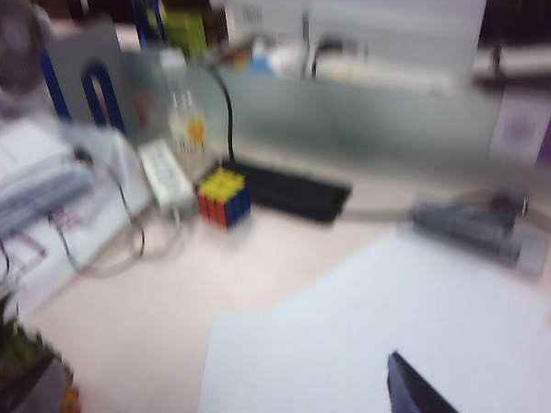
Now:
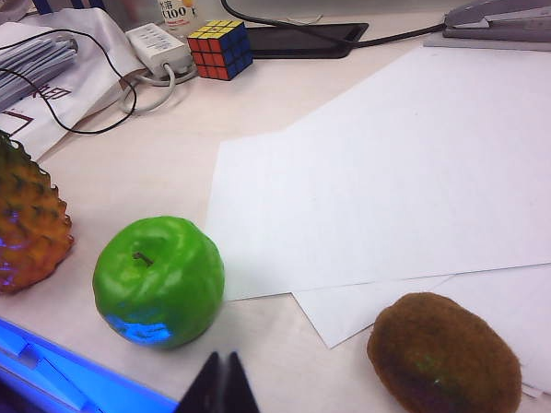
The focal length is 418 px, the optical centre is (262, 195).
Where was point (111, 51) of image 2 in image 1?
[126, 186]
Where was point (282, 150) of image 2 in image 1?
[268, 336]
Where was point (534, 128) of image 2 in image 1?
[475, 360]
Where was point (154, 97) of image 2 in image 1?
[160, 238]
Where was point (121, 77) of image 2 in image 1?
[132, 218]
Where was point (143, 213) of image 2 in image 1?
[143, 390]
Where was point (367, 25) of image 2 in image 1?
[352, 189]
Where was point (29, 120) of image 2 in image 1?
[44, 254]
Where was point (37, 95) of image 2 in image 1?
[52, 221]
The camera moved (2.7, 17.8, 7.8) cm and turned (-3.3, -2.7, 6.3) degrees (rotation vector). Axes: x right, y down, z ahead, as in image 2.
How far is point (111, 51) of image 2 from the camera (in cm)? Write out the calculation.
Same point in image 1: (126, 186)
Lens distortion: small
With the camera's turn undone = (126, 186) rotated by (3.3, 2.7, -6.3) degrees = (146, 176)
Shift in y = 176 - 51 = 125 px
Pixels from centre = 176 - 195 = -19 px
Depth = (focal length × move down - pixels from centre × move ahead) / shift = (418 × 17.8 - (-19) × 7.8) / 125 = (7440.4 - (-148.2)) / 125 = 7588.6 / 125 = 60.7 cm
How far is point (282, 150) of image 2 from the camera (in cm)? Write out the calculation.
Same point in image 1: (268, 336)
Lens distortion: small
With the camera's turn undone = (268, 336) rotated by (3.3, 2.7, -6.3) degrees = (301, 307)
Shift in y = 307 - 150 = 157 px
Pixels from centre = 307 - 195 = 112 px
Depth = (focal length × move down - pixels from centre × move ahead) / shift = (418 × 17.8 - 112 × 7.8) / 157 = (7440.4 - 873.6) / 157 = 6566.8 / 157 = 41.8 cm
